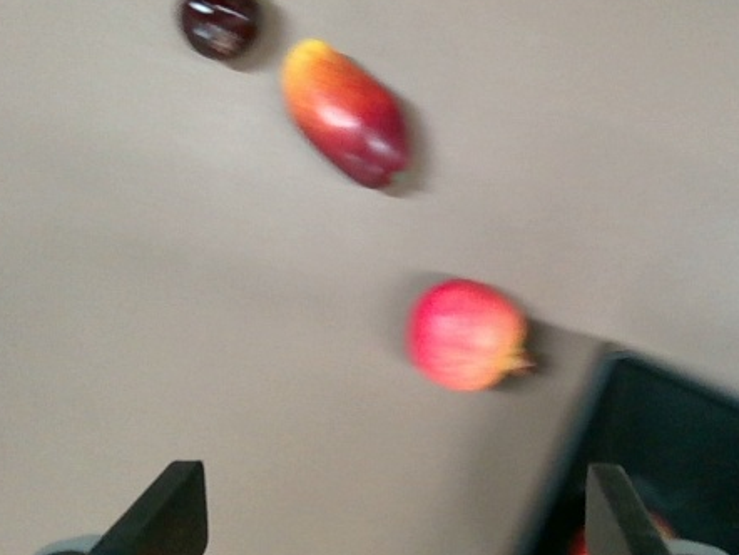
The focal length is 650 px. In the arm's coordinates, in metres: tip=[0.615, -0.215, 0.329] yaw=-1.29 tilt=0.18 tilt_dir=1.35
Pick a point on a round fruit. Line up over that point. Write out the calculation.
Round fruit: at (467, 330)
Going straight down, the gripper lands at: (486, 346)
Gap right in the picture: about -0.012 m
Gap up in the picture: about 0.011 m
Picture right, in the arm's axes = (cos(yaw), sin(yaw)) = (cos(-1.29), sin(-1.29)) = (0.277, -0.961)
Picture up, in the arm's axes = (-sin(yaw), cos(yaw)) = (0.961, 0.277)
Move = gap right * picture right + gap up * picture up = -0.012 * (0.277, -0.961) + 0.011 * (0.961, 0.277) = (0.007, 0.015) m
New position = tip + move = (0.615, -0.215) + (0.007, 0.015) = (0.622, -0.200) m
Distance to move = sqrt(0.007^2 + 0.015^2) = 0.017 m
Lined up already (within 0.02 m)? 0.017 < 0.02, so yes
